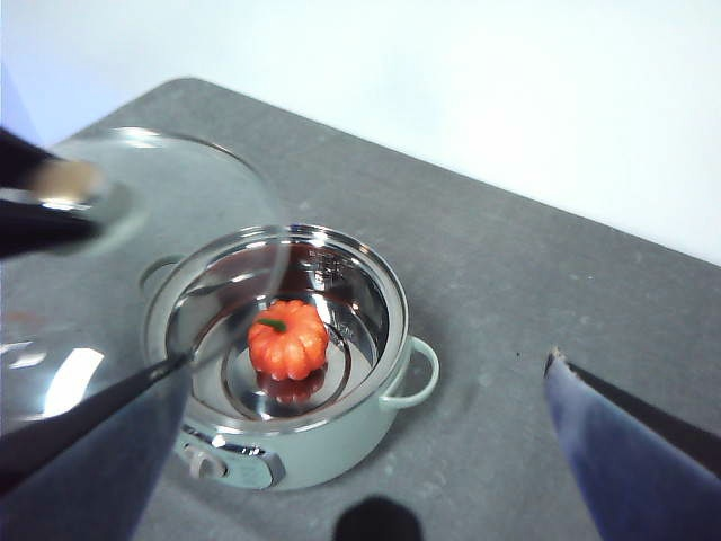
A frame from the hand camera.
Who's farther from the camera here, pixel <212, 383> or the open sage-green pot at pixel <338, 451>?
Pixel <212, 383>.
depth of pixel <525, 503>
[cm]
49.4 cm.
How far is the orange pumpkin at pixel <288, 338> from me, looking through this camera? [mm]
482 mm.
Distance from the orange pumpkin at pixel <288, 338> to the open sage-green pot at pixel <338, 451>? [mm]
113 mm.
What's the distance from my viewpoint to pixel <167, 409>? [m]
0.113 m.
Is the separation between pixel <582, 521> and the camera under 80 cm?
Yes.
